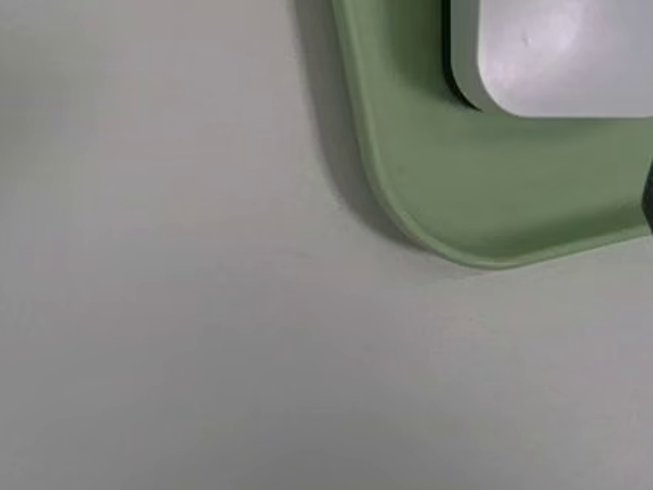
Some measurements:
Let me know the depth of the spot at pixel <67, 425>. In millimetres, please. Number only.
234

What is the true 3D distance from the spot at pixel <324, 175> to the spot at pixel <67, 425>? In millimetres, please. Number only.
88

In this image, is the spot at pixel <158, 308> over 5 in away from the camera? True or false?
True

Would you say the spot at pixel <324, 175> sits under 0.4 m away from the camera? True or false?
True

